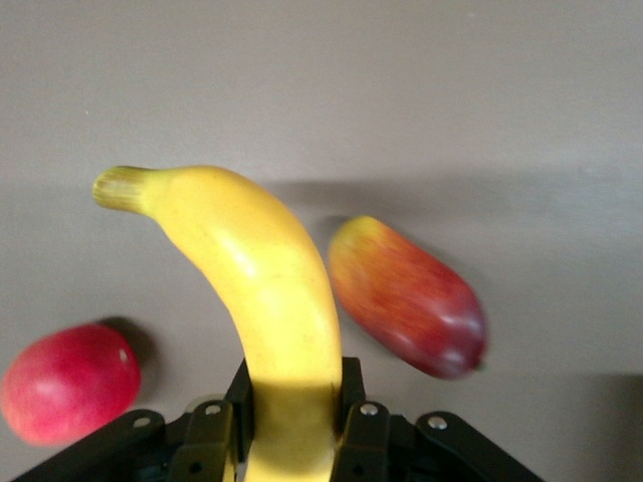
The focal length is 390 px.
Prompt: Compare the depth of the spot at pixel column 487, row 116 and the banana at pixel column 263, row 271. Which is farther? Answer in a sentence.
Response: Comparing how far the spot at pixel column 487, row 116 and the banana at pixel column 263, row 271 are from the camera, the farther is the spot at pixel column 487, row 116.

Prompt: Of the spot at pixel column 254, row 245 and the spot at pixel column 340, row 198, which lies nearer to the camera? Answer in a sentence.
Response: The nearer to the camera, of the spot at pixel column 254, row 245 and the spot at pixel column 340, row 198, is the spot at pixel column 254, row 245.

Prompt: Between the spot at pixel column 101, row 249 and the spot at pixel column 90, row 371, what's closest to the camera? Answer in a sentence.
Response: For the spot at pixel column 101, row 249 versus the spot at pixel column 90, row 371, closer to the camera is the spot at pixel column 90, row 371.

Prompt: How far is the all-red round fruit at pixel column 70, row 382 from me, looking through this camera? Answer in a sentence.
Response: The estimated depth of the all-red round fruit at pixel column 70, row 382 from the camera is 0.237 metres.

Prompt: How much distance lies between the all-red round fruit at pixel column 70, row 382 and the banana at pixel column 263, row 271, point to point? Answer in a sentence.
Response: The vector from the all-red round fruit at pixel column 70, row 382 to the banana at pixel column 263, row 271 has a length of 0.194 metres.

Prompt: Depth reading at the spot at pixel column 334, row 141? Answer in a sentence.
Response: The spot at pixel column 334, row 141 lies at roughly 0.268 metres from the camera.

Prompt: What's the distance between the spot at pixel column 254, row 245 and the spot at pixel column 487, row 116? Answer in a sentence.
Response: Between the spot at pixel column 254, row 245 and the spot at pixel column 487, row 116, the distance is 0.208 metres.

